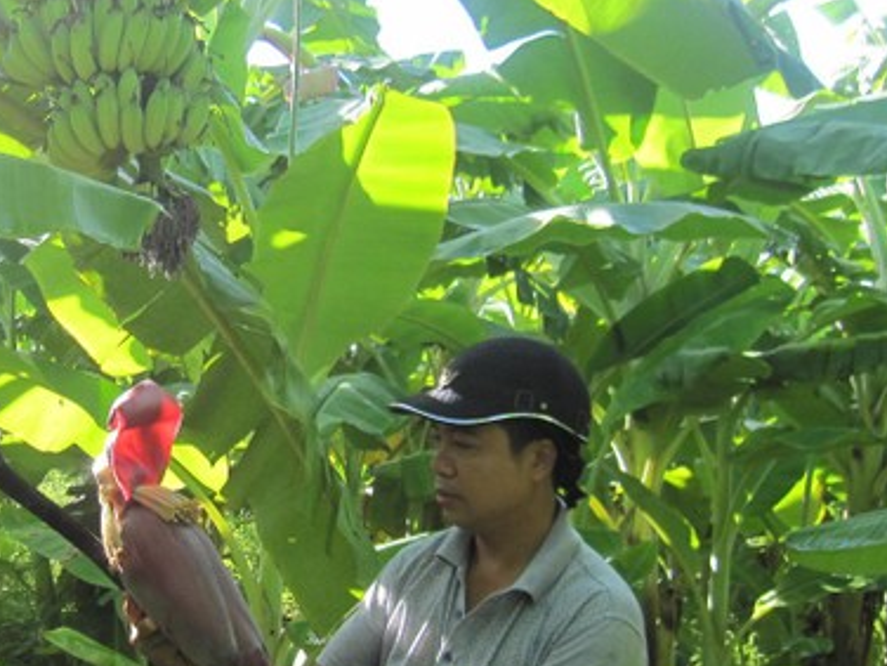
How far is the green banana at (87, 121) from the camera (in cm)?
210.4
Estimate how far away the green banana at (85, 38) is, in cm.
205.1
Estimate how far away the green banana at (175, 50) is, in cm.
209.8
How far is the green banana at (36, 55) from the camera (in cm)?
213.3
